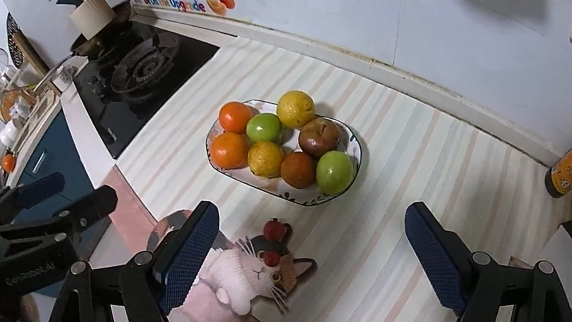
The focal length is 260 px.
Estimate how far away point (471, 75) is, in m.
0.368
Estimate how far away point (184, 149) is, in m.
0.476
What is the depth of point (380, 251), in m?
0.338
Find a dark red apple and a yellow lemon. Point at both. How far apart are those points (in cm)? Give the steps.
Dark red apple: at (319, 137), depth ≈ 38.2 cm
Yellow lemon: at (295, 108), depth ≈ 39.6 cm
Gap across the image ≈ 5.6 cm
Depth gap = 39.6 - 38.2 = 1.4 cm
Straight-line distance = √(gap across the image² + depth gap²) = √(5.6² + 1.4²) = 5.8 cm
